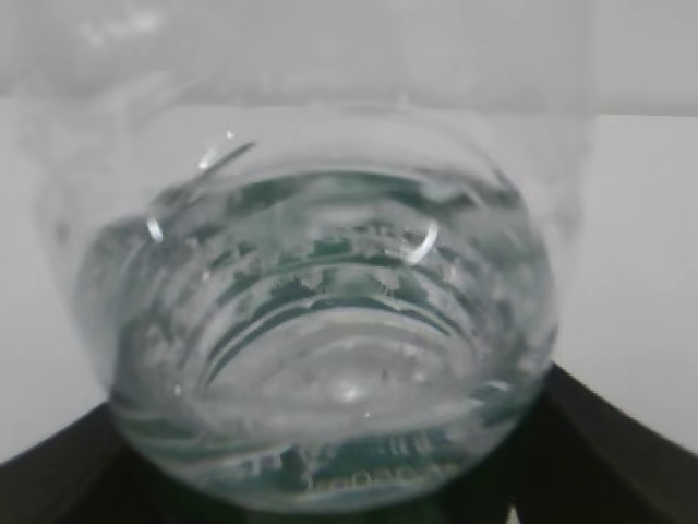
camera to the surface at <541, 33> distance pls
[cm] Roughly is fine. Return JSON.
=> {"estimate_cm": 33}
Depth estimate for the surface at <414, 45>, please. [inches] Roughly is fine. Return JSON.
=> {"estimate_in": 13}
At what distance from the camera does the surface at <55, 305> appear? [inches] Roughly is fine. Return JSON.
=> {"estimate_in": 8}
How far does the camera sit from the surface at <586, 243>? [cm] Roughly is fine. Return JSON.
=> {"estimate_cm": 22}
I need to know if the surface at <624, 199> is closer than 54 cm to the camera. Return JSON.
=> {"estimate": true}
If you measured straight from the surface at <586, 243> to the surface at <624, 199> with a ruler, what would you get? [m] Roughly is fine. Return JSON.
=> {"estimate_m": 0.05}
